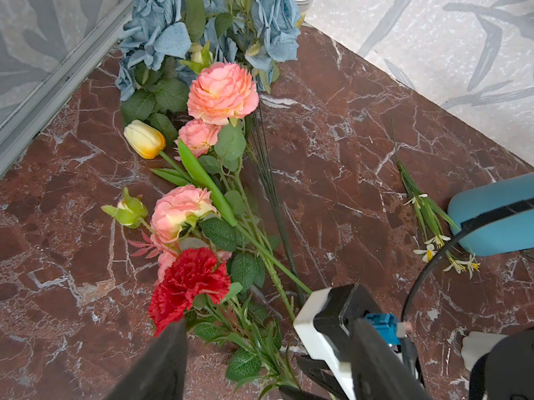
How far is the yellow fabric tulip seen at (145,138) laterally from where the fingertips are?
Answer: Best guess: 136mm left.
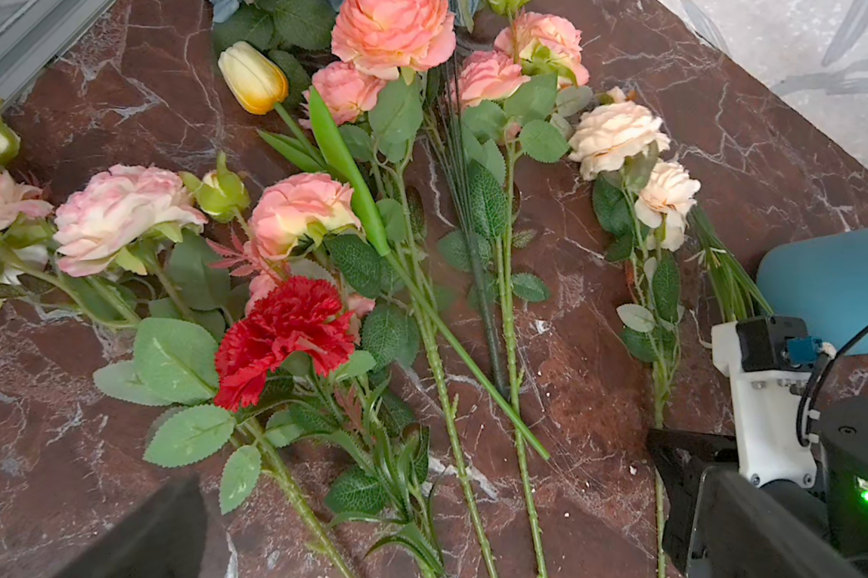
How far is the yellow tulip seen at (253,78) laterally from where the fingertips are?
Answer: Best guess: 126mm left.
